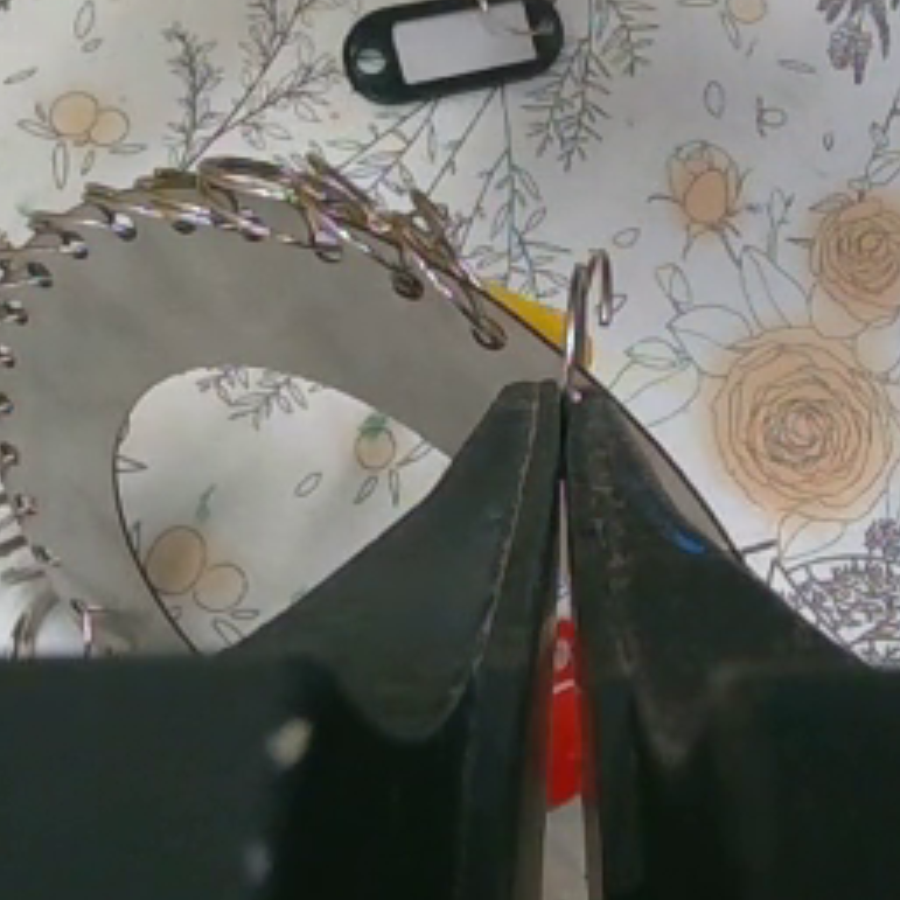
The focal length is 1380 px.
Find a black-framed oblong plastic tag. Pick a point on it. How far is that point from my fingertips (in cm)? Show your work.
Where the fingertips would meet: at (562, 424), depth ≈ 14.9 cm
Black-framed oblong plastic tag: at (428, 50), depth ≈ 29.8 cm
Forward = object depth - fingertip depth = 29.8 - 14.9 = 14.9 cm
Right of the fingertips ≈ -3.0 cm
Down from the fingertips ≈ -6.3 cm
Total distance = √(forward² + right² + down²) = √(14.9² + (-3.0)² + (-6.3)²) = 16.5 cm
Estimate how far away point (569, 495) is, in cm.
11.1
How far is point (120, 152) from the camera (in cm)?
28.2
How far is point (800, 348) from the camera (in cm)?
29.3
